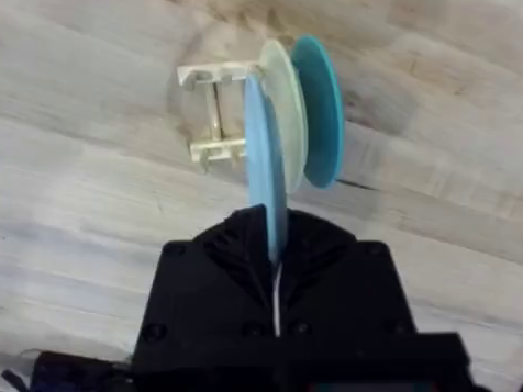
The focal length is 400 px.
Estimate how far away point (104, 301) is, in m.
0.420
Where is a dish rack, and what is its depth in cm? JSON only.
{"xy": [213, 118], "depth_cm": 36.0}
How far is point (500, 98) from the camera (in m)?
0.387
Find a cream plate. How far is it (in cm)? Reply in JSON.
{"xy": [287, 112], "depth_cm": 27.6}
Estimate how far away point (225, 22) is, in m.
0.338
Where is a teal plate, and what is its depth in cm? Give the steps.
Location: (321, 107)
Endpoints: (311, 36), (328, 185)
Size in pixels = sqrt((328 - 311)^2 + (185 - 36)^2) = 150 px
Actual size: about 10.3 cm
Distance = focal length * actual size / size in pixels = 400 * 10.3 / 150 = 27.5 cm
